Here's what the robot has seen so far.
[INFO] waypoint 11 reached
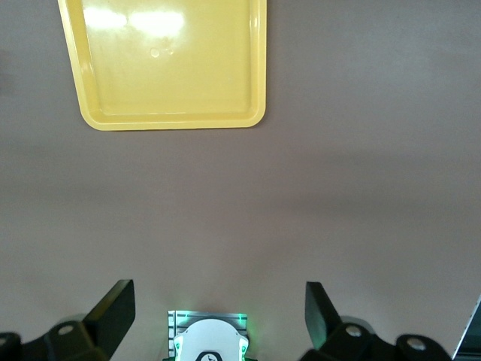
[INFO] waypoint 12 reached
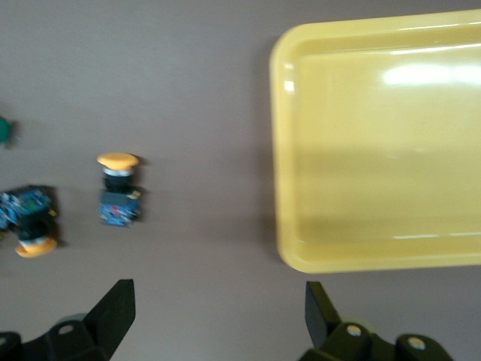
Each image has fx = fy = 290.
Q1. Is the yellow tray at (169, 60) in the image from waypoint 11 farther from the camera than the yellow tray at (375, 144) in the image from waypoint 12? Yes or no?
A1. Yes.

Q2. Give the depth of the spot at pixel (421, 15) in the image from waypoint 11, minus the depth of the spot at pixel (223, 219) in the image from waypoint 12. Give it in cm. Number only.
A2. 14.4

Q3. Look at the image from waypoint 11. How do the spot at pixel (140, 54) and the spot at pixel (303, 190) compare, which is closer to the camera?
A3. spot at pixel (140, 54)

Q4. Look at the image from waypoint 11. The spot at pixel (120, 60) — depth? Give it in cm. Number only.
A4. 51.6

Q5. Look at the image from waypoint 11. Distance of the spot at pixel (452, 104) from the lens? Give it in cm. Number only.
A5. 55.0

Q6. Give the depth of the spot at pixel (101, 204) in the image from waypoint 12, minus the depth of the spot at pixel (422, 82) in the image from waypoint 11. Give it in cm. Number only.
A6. -21.3

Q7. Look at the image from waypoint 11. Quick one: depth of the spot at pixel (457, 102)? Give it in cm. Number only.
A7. 54.9

